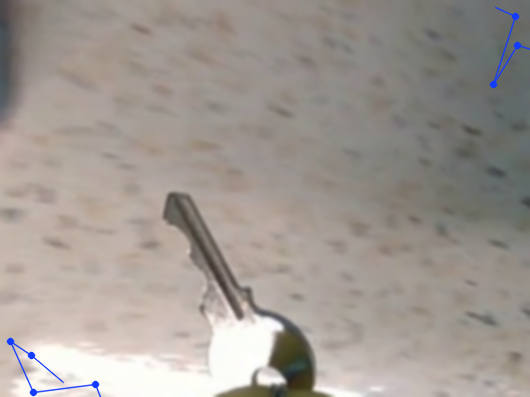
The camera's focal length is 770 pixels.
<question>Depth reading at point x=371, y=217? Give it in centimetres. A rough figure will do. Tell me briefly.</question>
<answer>Along the camera's viewing axis, point x=371, y=217 is 14 centimeters out.</answer>
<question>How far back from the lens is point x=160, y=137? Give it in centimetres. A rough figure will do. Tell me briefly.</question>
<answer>The distance between the lens and point x=160, y=137 is 15 centimeters.</answer>
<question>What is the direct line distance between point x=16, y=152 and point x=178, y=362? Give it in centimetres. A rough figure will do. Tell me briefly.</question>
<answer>The estimated distance from point x=178, y=362 to point x=16, y=152 is 5 centimeters.</answer>
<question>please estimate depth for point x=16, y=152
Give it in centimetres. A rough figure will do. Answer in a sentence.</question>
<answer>As far as I can tell, point x=16, y=152 is 16 centimeters from the camera.</answer>
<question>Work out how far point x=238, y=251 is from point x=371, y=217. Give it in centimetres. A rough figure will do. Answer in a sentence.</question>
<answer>The direct distance between point x=238, y=251 and point x=371, y=217 works out to 3 centimeters.</answer>
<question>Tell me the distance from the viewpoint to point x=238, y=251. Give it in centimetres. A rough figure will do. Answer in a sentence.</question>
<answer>The estimated depth of point x=238, y=251 from the camera is 15 centimeters.</answer>
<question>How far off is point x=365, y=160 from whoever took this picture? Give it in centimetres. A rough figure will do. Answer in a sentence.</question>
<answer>From where the picture was taken, point x=365, y=160 is about 14 centimeters away.</answer>
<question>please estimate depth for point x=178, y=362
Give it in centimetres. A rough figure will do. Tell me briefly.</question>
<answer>The camera is separated from point x=178, y=362 by 16 centimeters.</answer>
